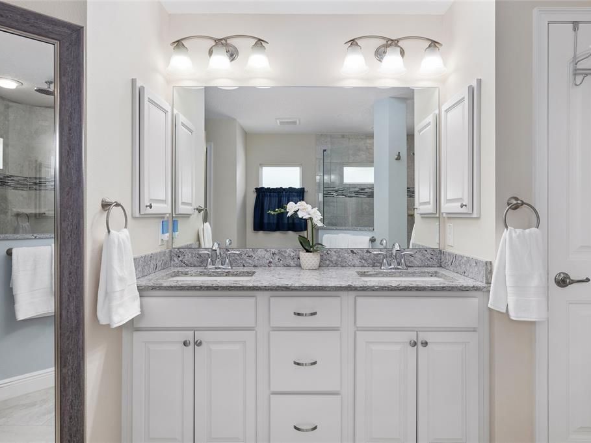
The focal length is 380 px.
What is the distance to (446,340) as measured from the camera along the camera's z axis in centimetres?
175

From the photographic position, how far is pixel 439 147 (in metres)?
2.28

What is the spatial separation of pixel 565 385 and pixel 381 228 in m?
1.20

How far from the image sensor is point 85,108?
1.58m

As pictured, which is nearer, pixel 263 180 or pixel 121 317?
pixel 121 317

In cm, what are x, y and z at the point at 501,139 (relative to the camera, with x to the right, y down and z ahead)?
(93, -37, 169)

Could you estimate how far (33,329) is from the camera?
4.94ft

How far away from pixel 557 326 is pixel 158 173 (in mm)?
2142

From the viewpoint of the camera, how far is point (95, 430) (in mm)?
1650

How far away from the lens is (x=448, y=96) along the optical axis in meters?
2.22

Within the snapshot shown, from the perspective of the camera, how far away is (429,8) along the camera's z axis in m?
2.27

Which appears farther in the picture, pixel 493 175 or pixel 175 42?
pixel 175 42

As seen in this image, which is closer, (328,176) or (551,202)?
(551,202)

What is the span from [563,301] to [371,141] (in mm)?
1339

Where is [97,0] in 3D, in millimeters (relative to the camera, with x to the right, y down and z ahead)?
(-842, -945, 1644)

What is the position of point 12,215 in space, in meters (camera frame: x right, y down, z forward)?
(-1.06, -0.02, 1.45)

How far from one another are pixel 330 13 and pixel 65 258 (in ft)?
6.57

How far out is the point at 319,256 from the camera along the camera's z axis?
2.31m

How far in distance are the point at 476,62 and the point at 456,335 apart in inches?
53.1

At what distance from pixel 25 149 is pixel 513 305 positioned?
81.4 inches

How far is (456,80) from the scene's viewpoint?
2127 mm
